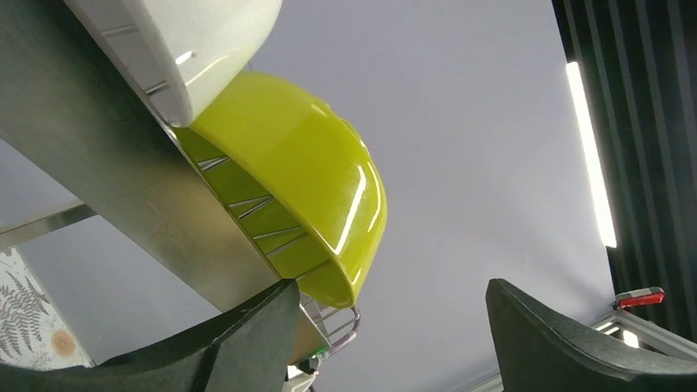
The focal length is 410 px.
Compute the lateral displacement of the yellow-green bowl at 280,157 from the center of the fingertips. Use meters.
0.035 meters left
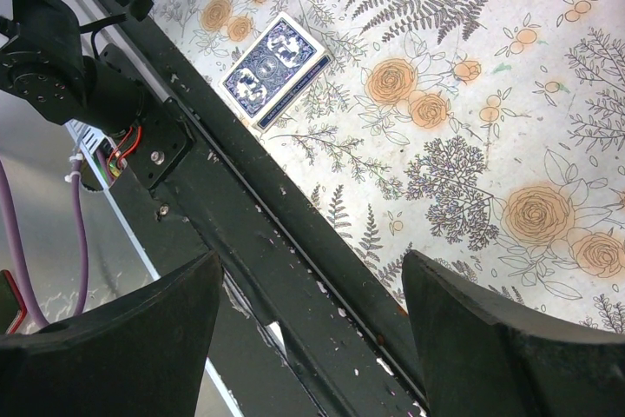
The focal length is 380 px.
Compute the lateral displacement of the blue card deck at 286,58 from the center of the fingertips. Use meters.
0.023 meters left
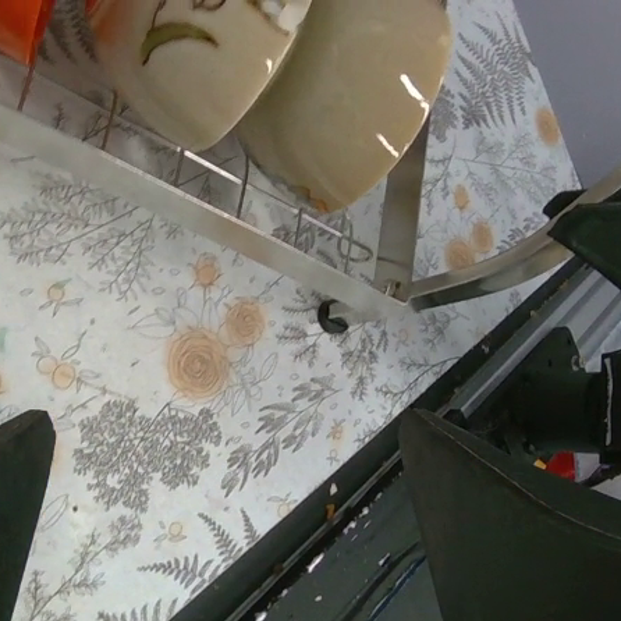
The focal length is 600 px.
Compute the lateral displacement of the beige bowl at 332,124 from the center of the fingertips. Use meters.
0.043 meters right
